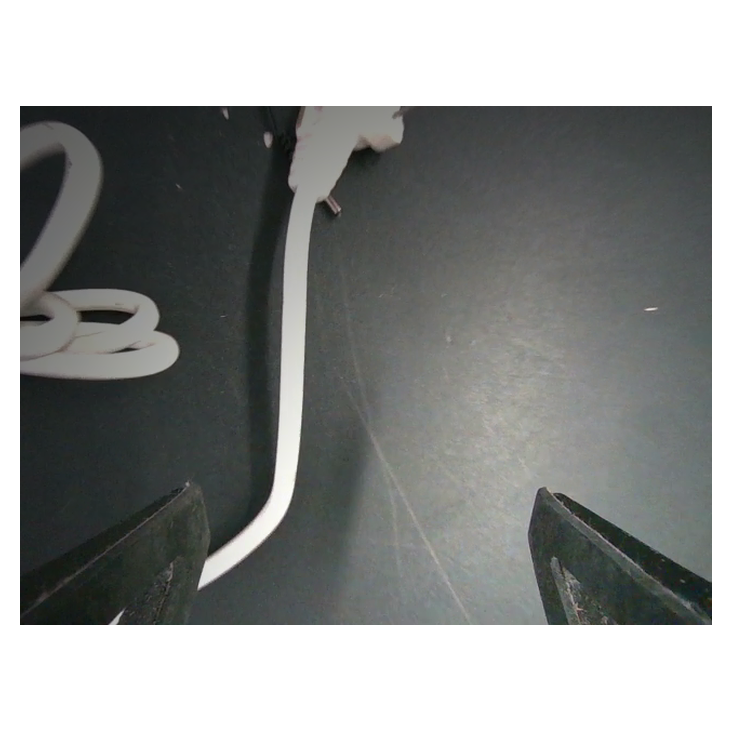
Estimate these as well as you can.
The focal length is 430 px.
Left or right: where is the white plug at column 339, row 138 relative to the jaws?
left
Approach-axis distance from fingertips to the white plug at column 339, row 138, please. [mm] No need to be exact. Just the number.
83
